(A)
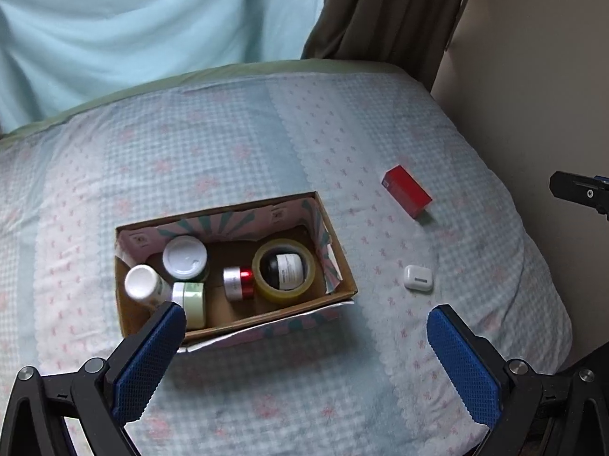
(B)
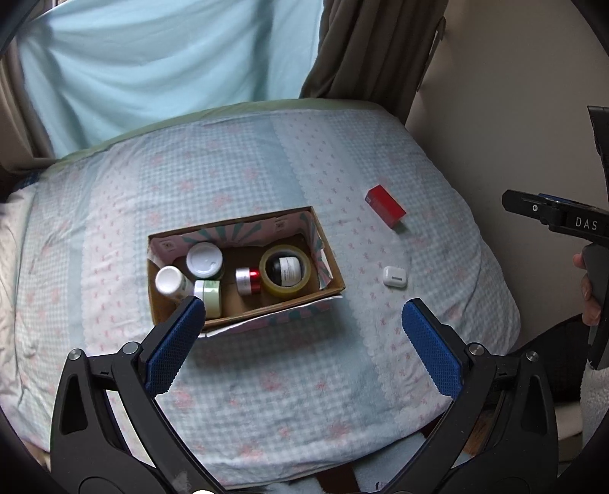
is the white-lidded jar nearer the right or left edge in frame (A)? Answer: Left.
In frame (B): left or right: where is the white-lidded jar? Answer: Left.
